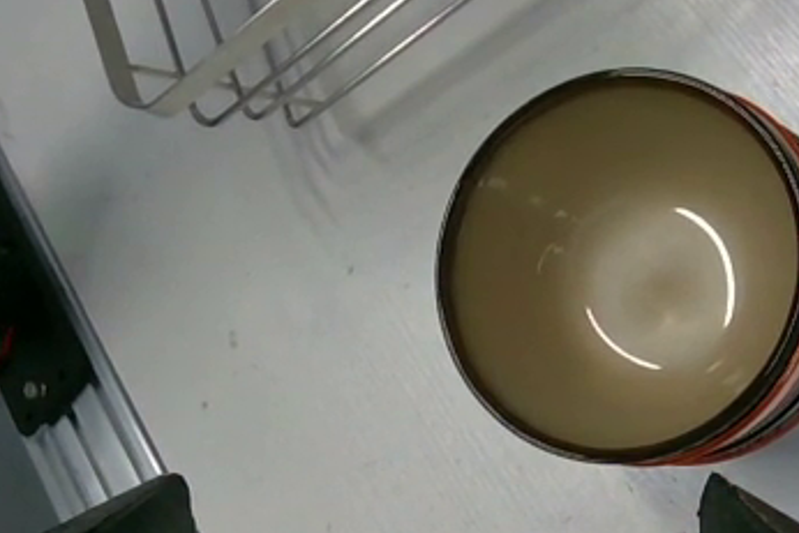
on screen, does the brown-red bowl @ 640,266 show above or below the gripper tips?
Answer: above
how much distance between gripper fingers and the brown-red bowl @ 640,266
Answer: 178 millimetres
